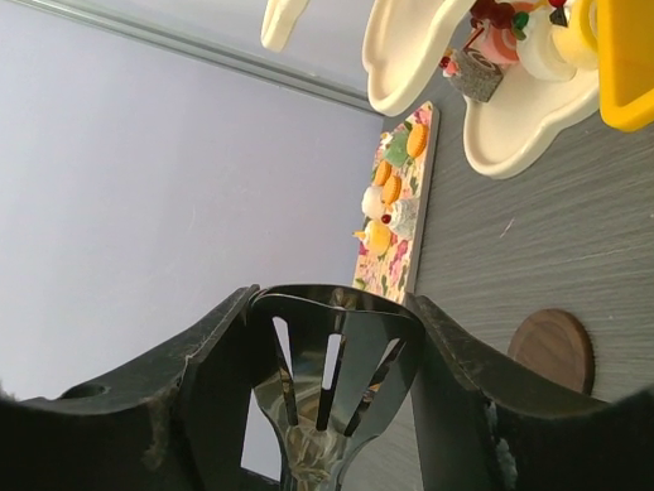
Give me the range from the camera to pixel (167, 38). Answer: 0.885m
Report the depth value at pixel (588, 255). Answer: 0.354m
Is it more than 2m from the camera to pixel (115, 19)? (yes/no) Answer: no
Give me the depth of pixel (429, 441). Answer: 0.110m
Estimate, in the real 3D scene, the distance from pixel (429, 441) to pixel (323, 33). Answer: 0.816m
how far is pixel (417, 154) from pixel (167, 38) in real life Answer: 0.513m
